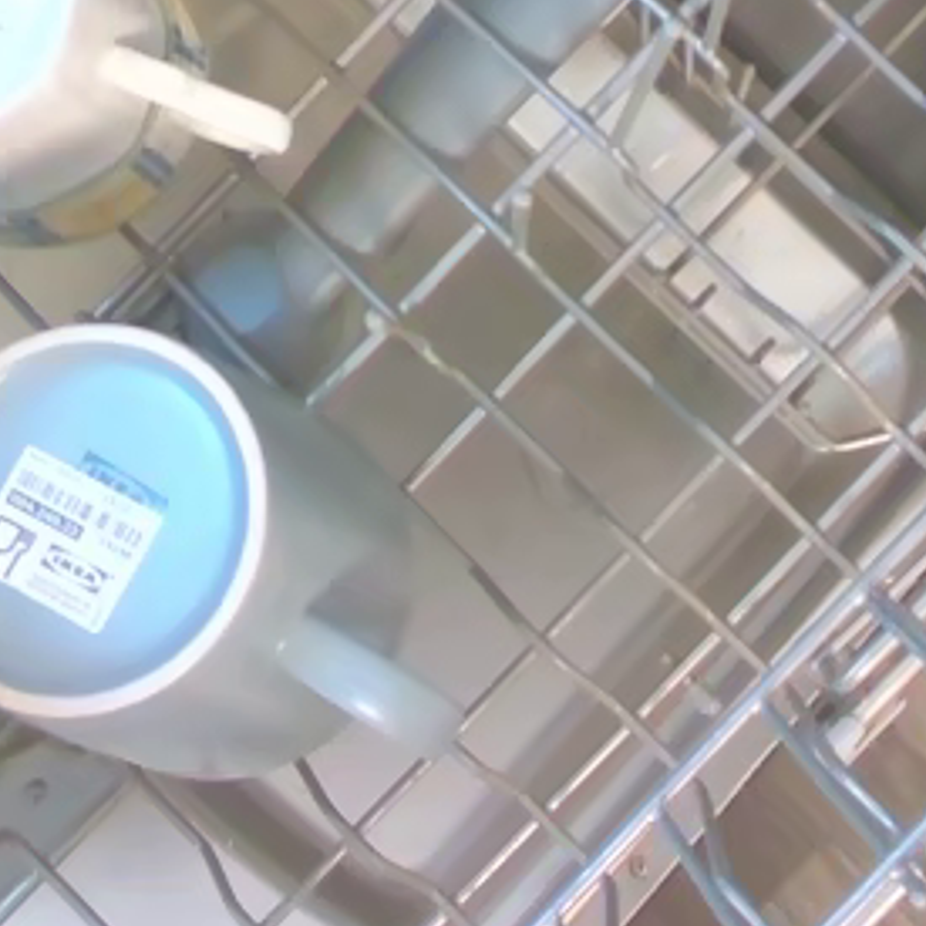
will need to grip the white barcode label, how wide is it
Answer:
about 1.3 inches
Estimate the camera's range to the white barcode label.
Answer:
about 15.1 inches
